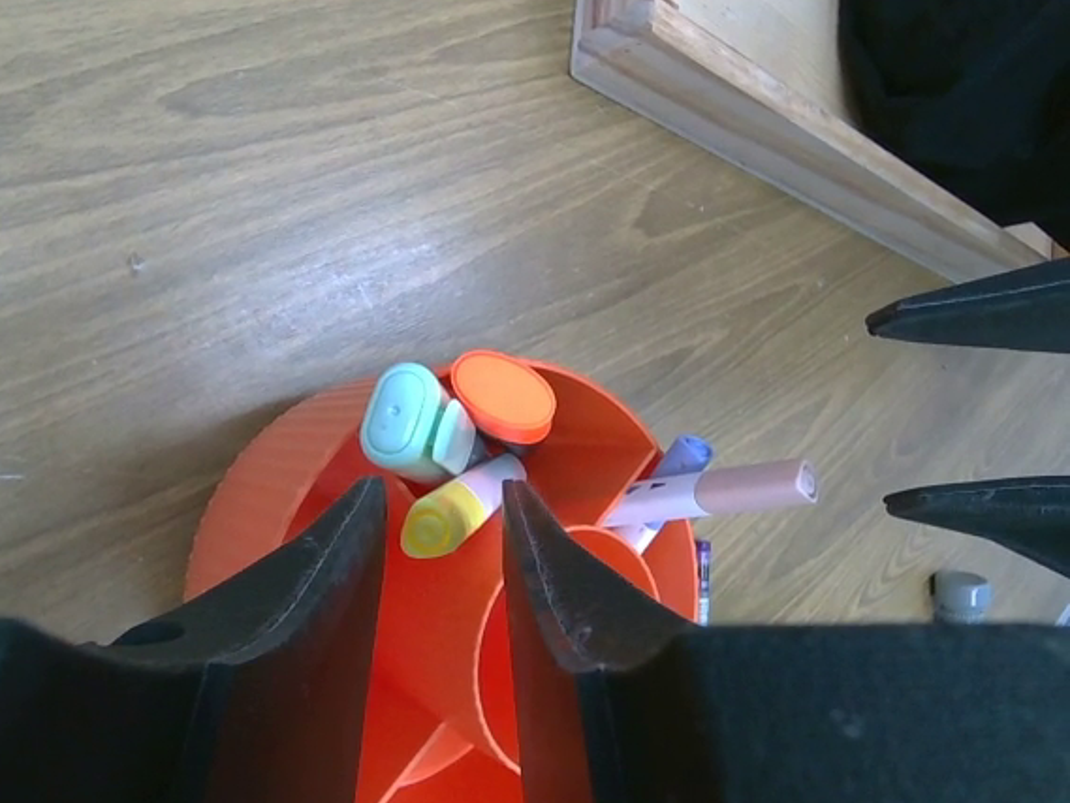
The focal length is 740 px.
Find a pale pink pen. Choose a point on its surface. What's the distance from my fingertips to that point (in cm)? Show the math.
Where the fingertips would meet: at (441, 495), depth ≈ 14.9 cm
Pale pink pen: at (771, 486), depth ≈ 19.2 cm
Forward = object depth - fingertip depth = 19.2 - 14.9 = 4.3 cm
Right of the fingertips ≈ 8.5 cm
Down from the fingertips ≈ 0.3 cm
Total distance = √(forward² + right² + down²) = √(4.3² + 8.5² + 0.3²) = 9.5 cm
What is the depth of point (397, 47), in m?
0.293
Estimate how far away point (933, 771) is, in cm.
3.0
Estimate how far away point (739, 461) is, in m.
0.408
